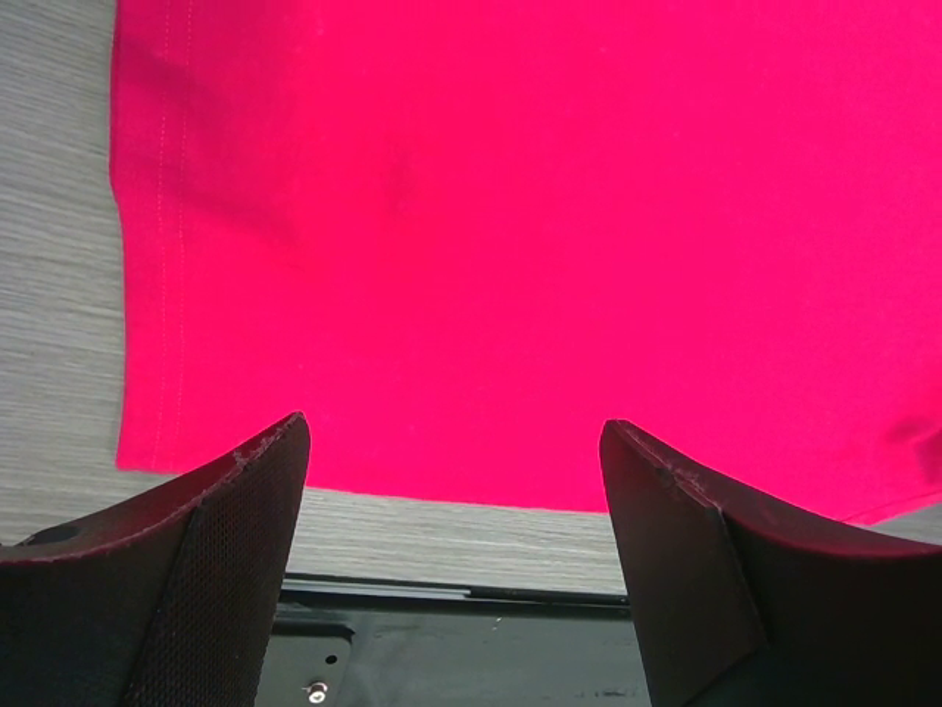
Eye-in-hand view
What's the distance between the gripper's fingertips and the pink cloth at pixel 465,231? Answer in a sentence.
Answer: The gap between the jaw tips and the pink cloth at pixel 465,231 is about 128 mm.
